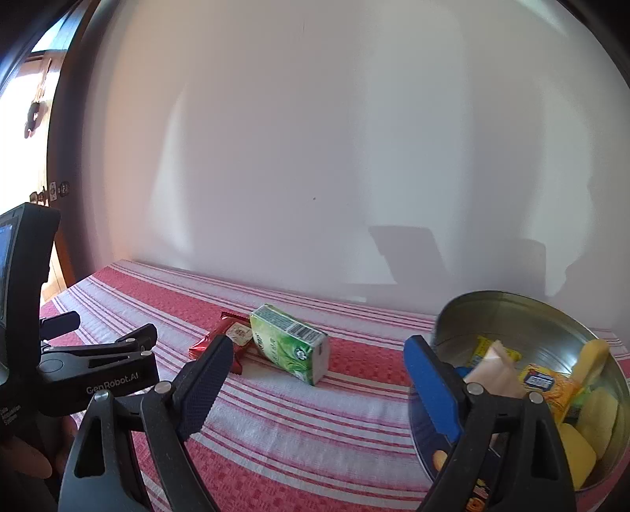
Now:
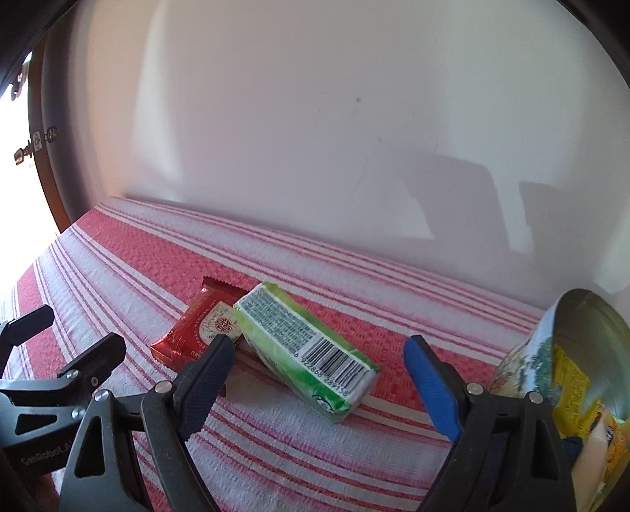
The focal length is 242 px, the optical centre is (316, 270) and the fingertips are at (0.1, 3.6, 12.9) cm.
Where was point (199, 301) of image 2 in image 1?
[219, 325]
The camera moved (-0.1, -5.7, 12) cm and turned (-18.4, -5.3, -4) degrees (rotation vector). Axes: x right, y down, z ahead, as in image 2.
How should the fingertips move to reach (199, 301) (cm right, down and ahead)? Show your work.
Match in image 1: (219, 325)
Lens distortion: small
Without the rotation = (219, 325) rotated by (18.4, 5.3, 4) degrees = (245, 240)
Disparity in y = 240 - 301 = -61 px
Pixels from centre = 240 - 270 = -30 px
Depth = (focal length · move down - pixels from centre · move ahead) / disparity = (242 · (-5.7) - (-30) · 12) / (-61) = (-1379.4 - (-360)) / (-61) = -1019.4 / (-61) = 16.7 cm
Right of the camera ≈ -8.9 cm
Down from the camera ≈ 2.4 cm
From the fingertips = (right, down, depth) - fingertips = (-8.9, 2.4, 16.7) - (0.1, 3.6, 12.9) = (-9.0, -1.2, 3.8) cm
Between the fingers? no
